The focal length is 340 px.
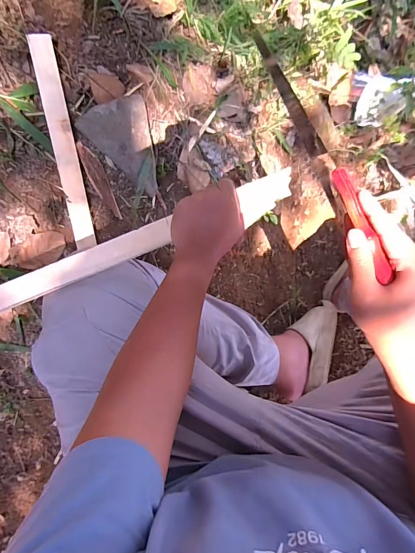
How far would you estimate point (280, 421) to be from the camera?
451 mm

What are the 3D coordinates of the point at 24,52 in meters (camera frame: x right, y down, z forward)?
(-0.312, -0.383, 0.570)

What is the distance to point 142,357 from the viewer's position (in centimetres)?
38.8

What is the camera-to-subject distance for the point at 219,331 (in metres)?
0.618

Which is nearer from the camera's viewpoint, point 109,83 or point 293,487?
point 293,487

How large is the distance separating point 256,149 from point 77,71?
0.397 m

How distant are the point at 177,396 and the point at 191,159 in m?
0.467

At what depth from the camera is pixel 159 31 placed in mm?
628

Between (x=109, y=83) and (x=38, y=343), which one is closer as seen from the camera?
(x=38, y=343)

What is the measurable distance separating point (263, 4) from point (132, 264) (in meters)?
0.650

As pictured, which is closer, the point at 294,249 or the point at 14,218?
the point at 14,218

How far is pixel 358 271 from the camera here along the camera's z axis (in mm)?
346

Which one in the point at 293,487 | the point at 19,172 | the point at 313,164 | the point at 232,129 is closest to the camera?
the point at 293,487

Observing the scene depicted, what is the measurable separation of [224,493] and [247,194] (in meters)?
0.382

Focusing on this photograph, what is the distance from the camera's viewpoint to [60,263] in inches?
19.79

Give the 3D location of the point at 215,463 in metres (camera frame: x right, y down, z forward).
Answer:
(0.009, 0.212, 0.387)

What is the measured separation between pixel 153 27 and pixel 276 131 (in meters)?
0.329

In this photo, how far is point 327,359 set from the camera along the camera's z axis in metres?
0.706

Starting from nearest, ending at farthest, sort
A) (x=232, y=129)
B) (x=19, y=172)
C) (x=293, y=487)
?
(x=293, y=487) → (x=19, y=172) → (x=232, y=129)

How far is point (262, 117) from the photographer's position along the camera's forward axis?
757 millimetres

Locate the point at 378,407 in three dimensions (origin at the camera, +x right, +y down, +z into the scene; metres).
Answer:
(0.227, 0.174, 0.459)

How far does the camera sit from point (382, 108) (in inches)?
39.10

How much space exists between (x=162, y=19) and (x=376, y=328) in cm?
65.1
